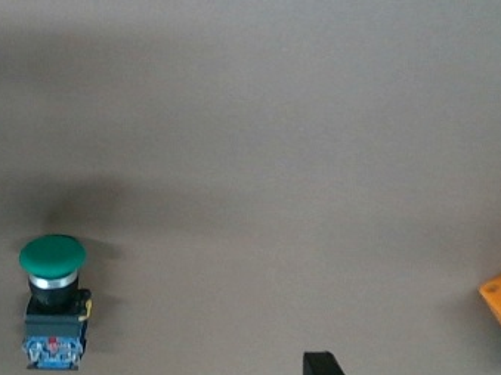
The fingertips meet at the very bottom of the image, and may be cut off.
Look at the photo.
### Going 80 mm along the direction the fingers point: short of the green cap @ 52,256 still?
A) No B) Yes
B

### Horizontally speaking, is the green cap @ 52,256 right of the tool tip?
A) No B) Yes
A

